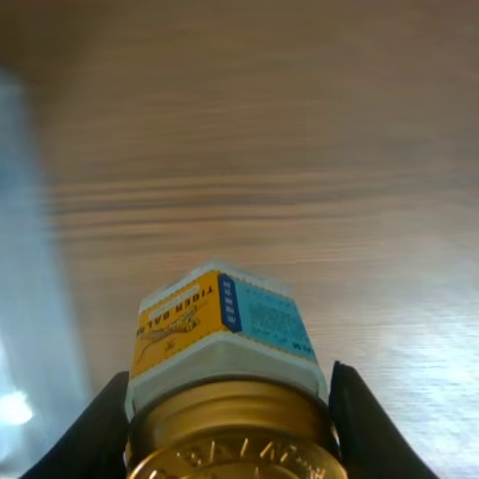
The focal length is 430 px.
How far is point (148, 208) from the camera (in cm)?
27.3
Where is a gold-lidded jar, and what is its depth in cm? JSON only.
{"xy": [234, 427], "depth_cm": 6.7}
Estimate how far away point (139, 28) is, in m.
0.25
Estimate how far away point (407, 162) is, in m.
0.25
